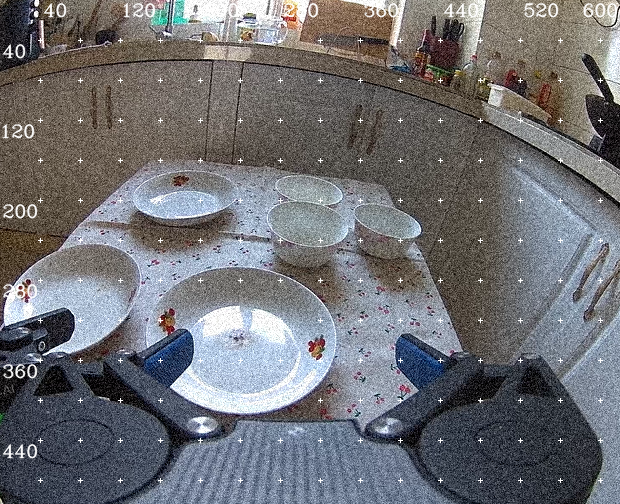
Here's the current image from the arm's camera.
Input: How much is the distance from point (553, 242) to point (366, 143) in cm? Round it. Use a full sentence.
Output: The segment joining point (553, 242) and point (366, 143) has a length of 59 centimetres.
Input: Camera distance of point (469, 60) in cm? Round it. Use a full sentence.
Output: From the viewpoint of this photo, point (469, 60) is 96 centimetres away.
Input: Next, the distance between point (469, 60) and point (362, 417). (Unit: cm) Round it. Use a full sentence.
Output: The direct distance between point (469, 60) and point (362, 417) works out to 129 centimetres.
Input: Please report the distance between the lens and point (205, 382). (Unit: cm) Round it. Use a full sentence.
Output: The estimated depth of point (205, 382) from the camera is 25 centimetres.
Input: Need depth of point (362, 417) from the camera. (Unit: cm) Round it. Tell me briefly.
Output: Along the camera's viewing axis, point (362, 417) is 25 centimetres out.
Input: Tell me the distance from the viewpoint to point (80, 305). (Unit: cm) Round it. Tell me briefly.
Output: Point (80, 305) appears at a camera distance of 29 centimetres.
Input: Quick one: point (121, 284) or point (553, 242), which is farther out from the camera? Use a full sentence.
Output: Of point (553, 242) and point (121, 284), the camera is farther from point (553, 242).
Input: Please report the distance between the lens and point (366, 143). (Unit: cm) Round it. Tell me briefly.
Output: The camera's distance to point (366, 143) comes out to 90 centimetres.
